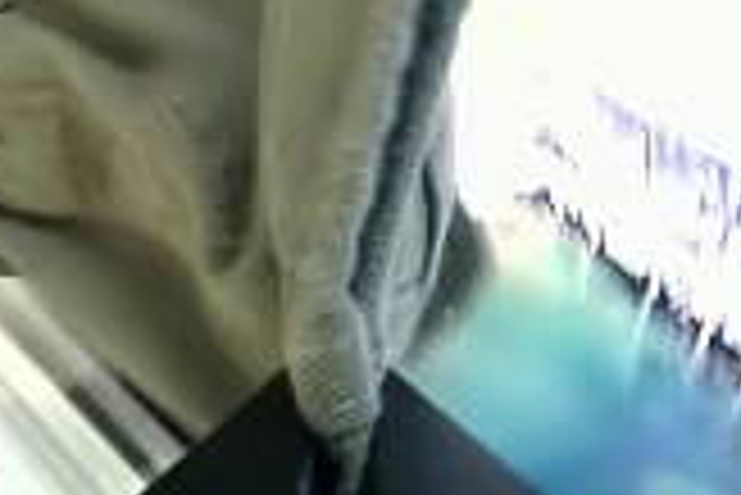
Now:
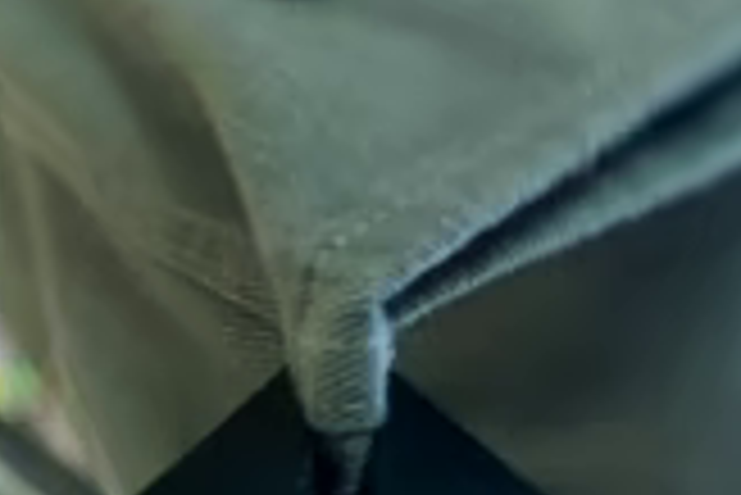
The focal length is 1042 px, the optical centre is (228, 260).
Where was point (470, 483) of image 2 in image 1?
on the gripper
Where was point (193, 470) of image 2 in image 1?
on the gripper
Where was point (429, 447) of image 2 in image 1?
on the gripper
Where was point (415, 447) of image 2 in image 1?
on the gripper
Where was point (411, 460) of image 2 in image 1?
on the gripper
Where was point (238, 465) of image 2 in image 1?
on the gripper
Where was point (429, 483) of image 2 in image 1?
on the gripper
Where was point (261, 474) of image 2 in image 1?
on the gripper
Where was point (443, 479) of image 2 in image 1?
on the gripper
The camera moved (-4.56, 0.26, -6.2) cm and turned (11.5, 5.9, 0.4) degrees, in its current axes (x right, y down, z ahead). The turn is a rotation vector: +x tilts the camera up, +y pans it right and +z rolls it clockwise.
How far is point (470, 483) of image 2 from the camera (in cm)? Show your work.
Same point in image 1: it moves with the camera, so can't triangulate
Estimated depth ≈ 11.8 cm
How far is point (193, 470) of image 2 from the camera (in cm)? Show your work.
Same point in image 1: it moves with the camera, so can't triangulate
Estimated depth ≈ 12.2 cm
